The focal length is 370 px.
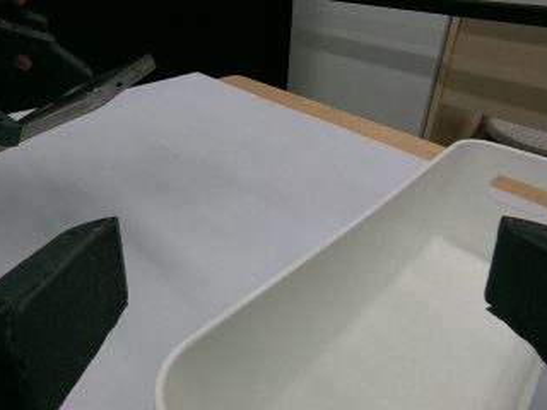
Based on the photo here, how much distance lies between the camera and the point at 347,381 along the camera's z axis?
21.9 centimetres

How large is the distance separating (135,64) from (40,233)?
18.1 cm

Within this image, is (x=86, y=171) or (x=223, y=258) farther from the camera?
(x=86, y=171)

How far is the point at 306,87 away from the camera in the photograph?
1.817 m

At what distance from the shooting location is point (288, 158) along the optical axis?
1.484 ft

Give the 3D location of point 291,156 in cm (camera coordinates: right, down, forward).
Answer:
(2.2, -6.0, 45.8)

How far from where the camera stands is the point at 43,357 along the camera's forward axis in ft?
0.198

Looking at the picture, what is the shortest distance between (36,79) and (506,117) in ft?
5.072

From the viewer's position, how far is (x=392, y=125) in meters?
1.627

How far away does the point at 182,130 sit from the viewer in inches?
20.35

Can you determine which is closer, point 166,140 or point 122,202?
point 122,202

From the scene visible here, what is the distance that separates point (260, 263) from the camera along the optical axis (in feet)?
0.992

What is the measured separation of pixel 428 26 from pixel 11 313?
5.244 feet

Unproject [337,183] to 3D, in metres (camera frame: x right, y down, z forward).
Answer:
(0.070, -0.023, 0.406)

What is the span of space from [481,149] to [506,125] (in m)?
1.811

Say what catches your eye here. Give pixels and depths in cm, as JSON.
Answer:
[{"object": "case", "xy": [57, 103], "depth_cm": 23.9}]

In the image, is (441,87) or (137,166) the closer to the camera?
(137,166)

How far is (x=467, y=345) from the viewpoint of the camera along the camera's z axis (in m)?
0.241
